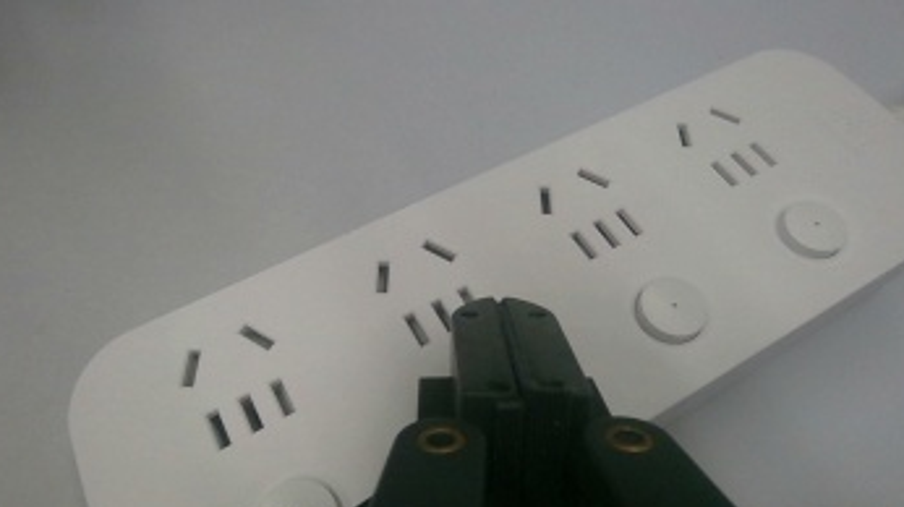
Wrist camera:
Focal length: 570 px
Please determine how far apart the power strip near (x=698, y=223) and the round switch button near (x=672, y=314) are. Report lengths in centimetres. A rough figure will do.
Roughly 3 centimetres.
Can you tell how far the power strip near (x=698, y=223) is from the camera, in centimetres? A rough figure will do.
Roughly 13 centimetres.
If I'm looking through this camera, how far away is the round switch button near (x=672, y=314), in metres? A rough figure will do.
Roughly 0.12 metres.
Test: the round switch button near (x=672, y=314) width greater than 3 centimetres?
No.
